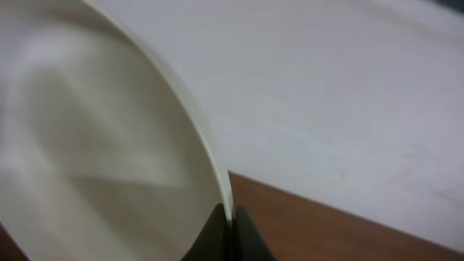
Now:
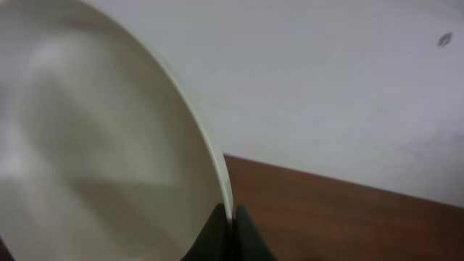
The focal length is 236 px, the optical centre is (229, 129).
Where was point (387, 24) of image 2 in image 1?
[426, 64]
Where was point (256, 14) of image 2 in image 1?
[290, 45]
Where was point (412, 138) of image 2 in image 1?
[446, 183]
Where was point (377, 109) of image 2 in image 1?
[408, 149]
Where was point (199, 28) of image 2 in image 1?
[232, 53]
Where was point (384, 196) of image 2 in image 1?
[410, 241]
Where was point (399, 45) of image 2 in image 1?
[438, 86]
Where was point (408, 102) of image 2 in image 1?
[444, 145]
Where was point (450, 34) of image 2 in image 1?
out of view
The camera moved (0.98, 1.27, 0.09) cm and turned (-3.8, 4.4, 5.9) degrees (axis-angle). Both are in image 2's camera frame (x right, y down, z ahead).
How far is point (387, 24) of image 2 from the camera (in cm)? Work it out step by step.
In image 1: (426, 64)
Lens distortion: small
Without the rotation = (426, 64) rotated by (3.8, -4.4, -5.9) degrees = (393, 33)
Disparity in y = 33 - 24 = 9 px, too small to triangulate
Estimated depth ≈ 33.5 cm
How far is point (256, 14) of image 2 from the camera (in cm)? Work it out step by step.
In image 1: (290, 45)
Lens distortion: small
Without the rotation = (290, 45) rotated by (3.8, -4.4, -5.9) degrees = (263, 23)
Disparity in y = 23 - 14 = 9 px, too small to triangulate
Estimated depth ≈ 33.2 cm
